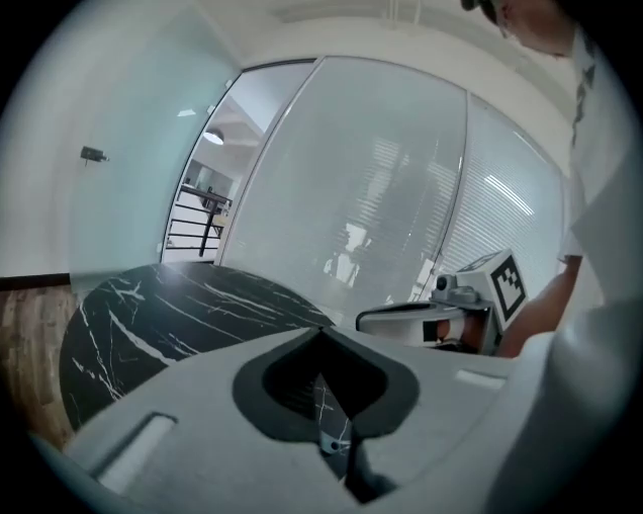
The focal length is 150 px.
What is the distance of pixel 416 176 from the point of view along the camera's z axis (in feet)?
2.117

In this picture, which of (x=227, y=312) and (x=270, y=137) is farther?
(x=270, y=137)

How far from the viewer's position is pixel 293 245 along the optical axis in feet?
2.569

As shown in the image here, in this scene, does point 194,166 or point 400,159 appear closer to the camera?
point 400,159

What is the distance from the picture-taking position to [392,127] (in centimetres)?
64.7

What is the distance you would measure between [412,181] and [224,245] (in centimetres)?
112.7

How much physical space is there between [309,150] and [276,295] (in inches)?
30.97

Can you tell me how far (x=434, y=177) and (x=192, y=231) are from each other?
2679 mm

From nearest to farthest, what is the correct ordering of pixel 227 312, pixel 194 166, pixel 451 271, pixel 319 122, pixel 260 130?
pixel 227 312 < pixel 451 271 < pixel 319 122 < pixel 260 130 < pixel 194 166

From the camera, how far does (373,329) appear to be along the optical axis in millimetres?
128

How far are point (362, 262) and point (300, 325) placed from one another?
15.79 inches

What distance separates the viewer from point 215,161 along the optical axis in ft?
8.855

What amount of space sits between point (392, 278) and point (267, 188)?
82.9 centimetres

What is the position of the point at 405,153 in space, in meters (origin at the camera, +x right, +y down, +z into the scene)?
(0.442, -0.541, 0.646)

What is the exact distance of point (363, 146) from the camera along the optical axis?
689mm

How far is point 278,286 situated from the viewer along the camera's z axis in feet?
2.411

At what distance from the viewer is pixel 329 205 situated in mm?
740

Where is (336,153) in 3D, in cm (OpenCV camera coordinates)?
(7.9, -55.4, 72.0)

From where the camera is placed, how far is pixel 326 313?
2.483 ft

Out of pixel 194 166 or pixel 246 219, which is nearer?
pixel 246 219

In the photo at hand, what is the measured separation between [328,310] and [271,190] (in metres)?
0.722

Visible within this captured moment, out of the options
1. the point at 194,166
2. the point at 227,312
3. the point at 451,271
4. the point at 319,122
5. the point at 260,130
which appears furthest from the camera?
the point at 194,166

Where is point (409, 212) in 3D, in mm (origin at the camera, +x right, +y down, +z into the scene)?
(427, -212, 663)
